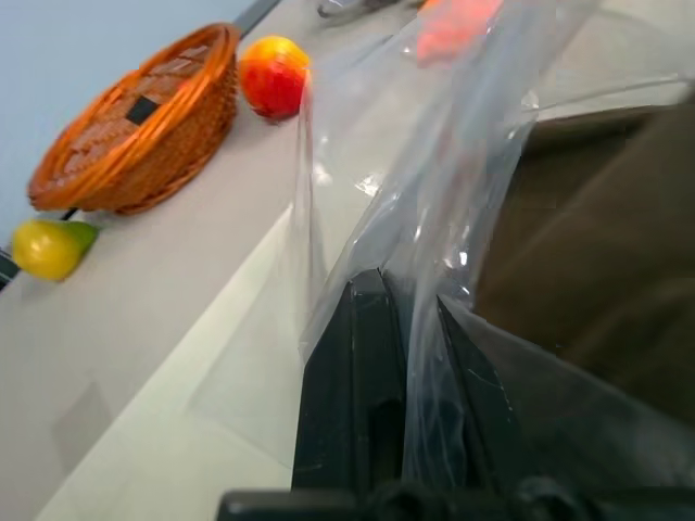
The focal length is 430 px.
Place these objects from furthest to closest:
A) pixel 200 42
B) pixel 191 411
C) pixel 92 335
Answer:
pixel 200 42, pixel 92 335, pixel 191 411

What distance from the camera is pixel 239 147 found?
38.6 cm

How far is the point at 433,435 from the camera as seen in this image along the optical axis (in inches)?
2.63

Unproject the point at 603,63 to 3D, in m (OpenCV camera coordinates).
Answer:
(0.138, -0.107, 0.226)

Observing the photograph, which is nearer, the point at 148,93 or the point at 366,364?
the point at 366,364

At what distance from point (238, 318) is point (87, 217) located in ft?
1.063

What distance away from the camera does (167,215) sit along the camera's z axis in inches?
14.92

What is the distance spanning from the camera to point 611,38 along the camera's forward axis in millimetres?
231

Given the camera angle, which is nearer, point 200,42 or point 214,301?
point 214,301

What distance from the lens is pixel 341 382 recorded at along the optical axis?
0.065 m

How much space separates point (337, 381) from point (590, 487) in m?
0.094

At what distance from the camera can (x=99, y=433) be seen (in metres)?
0.254

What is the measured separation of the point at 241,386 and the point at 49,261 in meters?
0.292

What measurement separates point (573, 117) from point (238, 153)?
0.890ft

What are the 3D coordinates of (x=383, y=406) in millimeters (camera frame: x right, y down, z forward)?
(6, 21, 63)

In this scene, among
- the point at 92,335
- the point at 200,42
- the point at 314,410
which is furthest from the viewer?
the point at 200,42

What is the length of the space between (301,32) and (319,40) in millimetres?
61

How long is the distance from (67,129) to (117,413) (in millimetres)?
393

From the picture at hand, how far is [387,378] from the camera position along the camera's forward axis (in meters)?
0.066

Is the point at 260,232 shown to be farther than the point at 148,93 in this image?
No

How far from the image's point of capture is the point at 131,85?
0.523m

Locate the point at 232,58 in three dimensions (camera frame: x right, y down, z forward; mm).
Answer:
(-103, -188, 389)

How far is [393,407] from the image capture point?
0.209ft
